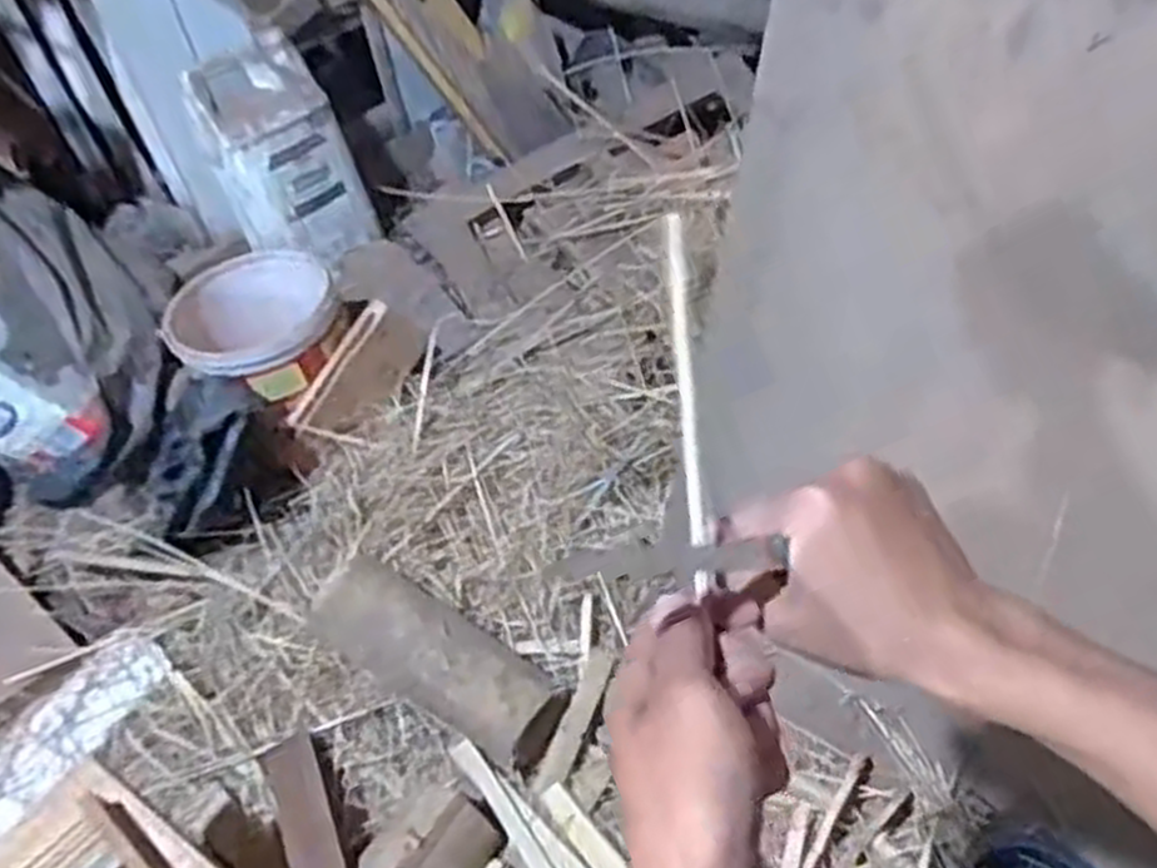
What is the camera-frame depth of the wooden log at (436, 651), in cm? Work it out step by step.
Edge pixels: (323, 585), (549, 739)
True size parallel to the image plane ~ 24.8 cm
Size in pixels = sqrt((549 - 323)**2 + (739 - 585)**2) = 273 px
Focal length ~ 990 px
Distance = focal length * true size / size in pixels = 990 * 24.8 / 273 = 89.9 cm
